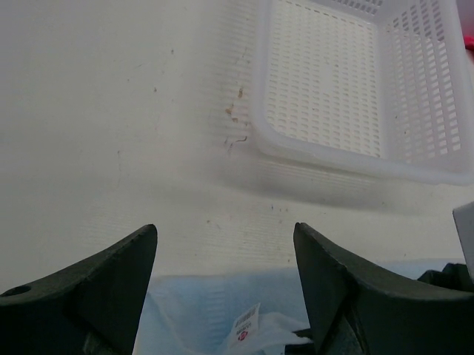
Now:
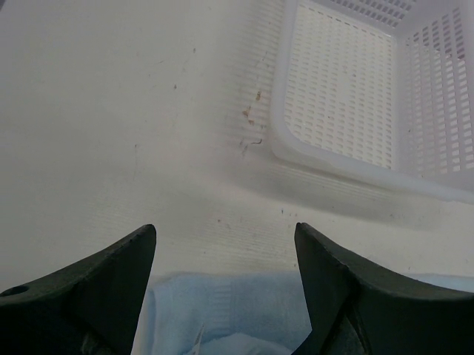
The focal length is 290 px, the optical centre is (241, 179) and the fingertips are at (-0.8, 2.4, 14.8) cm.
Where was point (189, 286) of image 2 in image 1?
[183, 289]
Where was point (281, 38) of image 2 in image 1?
[257, 33]
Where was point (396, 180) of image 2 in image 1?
[385, 167]
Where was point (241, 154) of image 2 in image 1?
[227, 152]
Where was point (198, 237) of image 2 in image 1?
[189, 239]
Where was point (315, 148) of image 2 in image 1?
[300, 141]
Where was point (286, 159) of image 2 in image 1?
[273, 154]
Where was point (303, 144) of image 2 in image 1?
[287, 139]
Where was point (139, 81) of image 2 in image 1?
[118, 87]
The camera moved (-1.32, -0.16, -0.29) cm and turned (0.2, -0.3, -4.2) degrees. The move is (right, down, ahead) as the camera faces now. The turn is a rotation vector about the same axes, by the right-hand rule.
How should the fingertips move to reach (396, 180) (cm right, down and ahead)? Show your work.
In image 1: (385, 167)
Lens distortion: small
With the camera's turn undone = (385, 167) rotated by (-0.2, 0.3, 4.2) degrees = (387, 179)
Parallax in x = 387 - 396 = -9 px, too small to triangulate
Depth ≈ 27.5 cm
Right of the camera = (x - centre x) * depth / focal length = (396 - 241) * 27.5 / 290 = 14.7 cm
Down from the camera = (y - centre y) * depth / focal length = (180 - 179) * 27.5 / 290 = 0.1 cm
Offset = (right, down, depth) - fingertips = (14.7, 0.1, 27.5) - (-0.8, 2.4, 14.8) = (15.5, -2.3, 12.7) cm
Between the fingers? no
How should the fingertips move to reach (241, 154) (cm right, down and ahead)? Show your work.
In image 1: (227, 152)
Lens distortion: small, but the point shifts too little to triangulate reliably
Depth ≈ 34.9 cm
Right of the camera = (x - centre x) * depth / focal length = (241 - 241) * 34.9 / 290 = 0.0 cm
Down from the camera = (y - centre y) * depth / focal length = (154 - 179) * 34.9 / 290 = -3.0 cm
Offset = (right, down, depth) - fingertips = (0.0, -3.0, 34.9) - (-0.8, 2.4, 14.8) = (0.8, -5.4, 20.1) cm
Between the fingers? no
